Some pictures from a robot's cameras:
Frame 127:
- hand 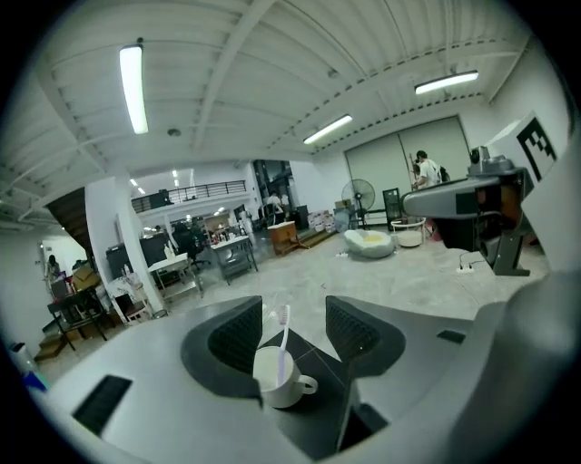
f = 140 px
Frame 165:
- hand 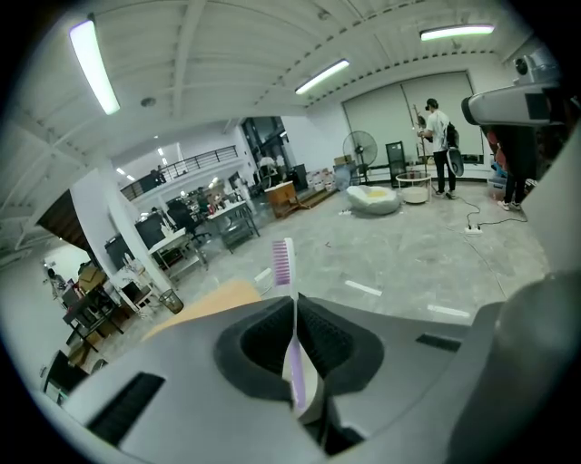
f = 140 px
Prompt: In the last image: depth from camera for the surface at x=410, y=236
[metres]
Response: 1.29 meters.

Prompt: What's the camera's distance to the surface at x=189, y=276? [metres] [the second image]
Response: 2.15 meters.

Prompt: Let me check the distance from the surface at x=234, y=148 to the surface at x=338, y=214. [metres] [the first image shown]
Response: 3.38 meters.

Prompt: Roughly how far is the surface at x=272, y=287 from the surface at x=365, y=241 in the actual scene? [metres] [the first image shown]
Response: 1.78 meters.

